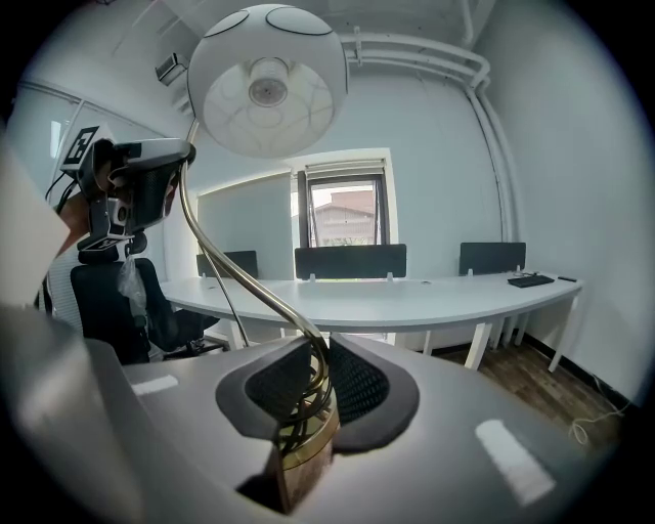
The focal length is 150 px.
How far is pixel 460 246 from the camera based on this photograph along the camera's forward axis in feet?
3.287

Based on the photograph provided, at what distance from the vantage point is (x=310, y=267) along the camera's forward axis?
3.621ft

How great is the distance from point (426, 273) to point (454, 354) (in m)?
0.886

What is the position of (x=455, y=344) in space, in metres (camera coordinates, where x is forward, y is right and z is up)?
(1.091, 1.193, -0.782)

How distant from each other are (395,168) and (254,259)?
1.311 m

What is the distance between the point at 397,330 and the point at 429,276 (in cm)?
79.2

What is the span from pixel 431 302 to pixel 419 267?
0.540 m

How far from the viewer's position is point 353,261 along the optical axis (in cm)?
105.0

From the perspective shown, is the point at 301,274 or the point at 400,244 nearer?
the point at 400,244

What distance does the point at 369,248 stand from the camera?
1.021 m

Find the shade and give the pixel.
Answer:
[269, 82]

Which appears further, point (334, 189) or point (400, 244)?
point (334, 189)

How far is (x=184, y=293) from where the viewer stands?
32.01 inches

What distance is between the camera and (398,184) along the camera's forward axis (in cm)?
101.6

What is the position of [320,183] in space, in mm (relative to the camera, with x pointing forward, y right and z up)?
(1362, -66, 723)

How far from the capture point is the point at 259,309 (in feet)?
1.992

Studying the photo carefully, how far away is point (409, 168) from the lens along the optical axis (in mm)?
990

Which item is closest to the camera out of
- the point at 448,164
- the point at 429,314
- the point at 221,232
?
the point at 429,314
